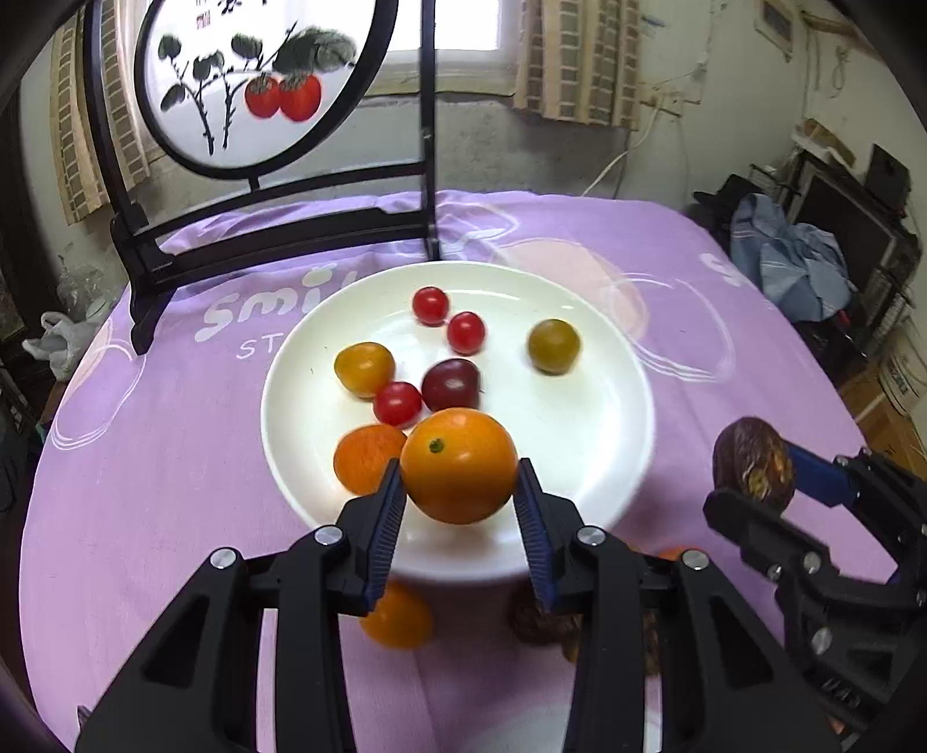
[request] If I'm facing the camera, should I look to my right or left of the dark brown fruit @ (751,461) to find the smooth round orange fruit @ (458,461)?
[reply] right
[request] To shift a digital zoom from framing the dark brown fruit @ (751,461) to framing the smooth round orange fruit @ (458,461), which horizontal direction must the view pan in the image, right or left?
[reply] left
